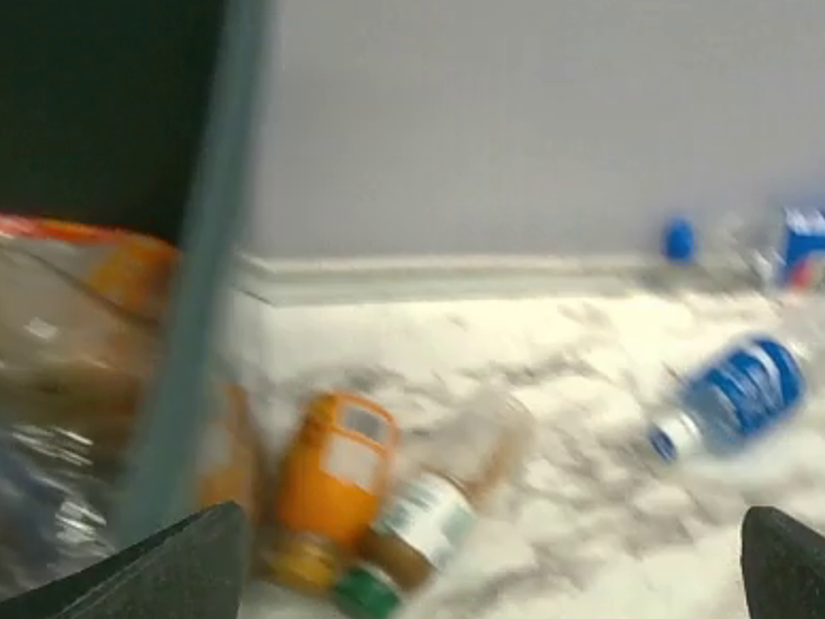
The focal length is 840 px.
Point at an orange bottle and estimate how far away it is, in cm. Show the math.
Position in the image: (337, 473)
Edge pixels: (298, 587), (362, 396)
Span in pixels = sqrt((362 - 298)^2 + (587 - 396)^2) = 201 px
Actual span ≈ 12.2 cm
Distance = focal length * actual span / span in pixels = 840 * 12.2 / 201 = 51.0 cm
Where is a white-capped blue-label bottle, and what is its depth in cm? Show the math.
Position in the image: (747, 388)
Edge pixels: (656, 452), (794, 356)
Span in pixels = sqrt((794 - 656)^2 + (452 - 356)^2) = 168 px
Actual span ≈ 12.3 cm
Distance = focal length * actual span / span in pixels = 840 * 12.3 / 168 = 61.5 cm
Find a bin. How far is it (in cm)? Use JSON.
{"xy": [52, 58], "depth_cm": 33.1}
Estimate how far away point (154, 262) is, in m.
0.375
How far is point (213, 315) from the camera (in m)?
0.213
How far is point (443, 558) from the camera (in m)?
0.507
